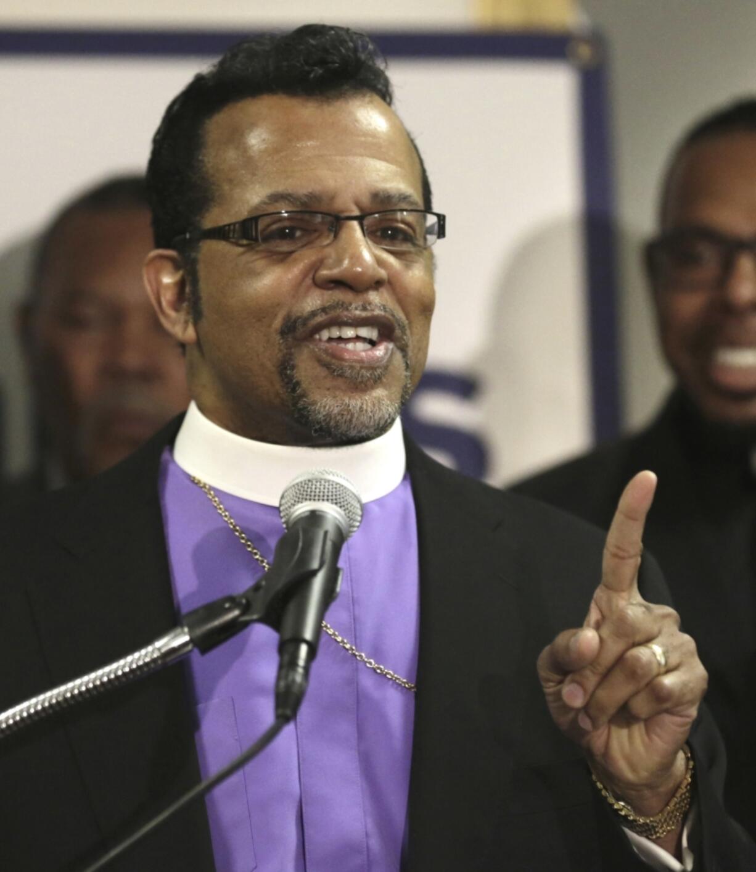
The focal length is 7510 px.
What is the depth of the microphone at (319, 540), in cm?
394.1
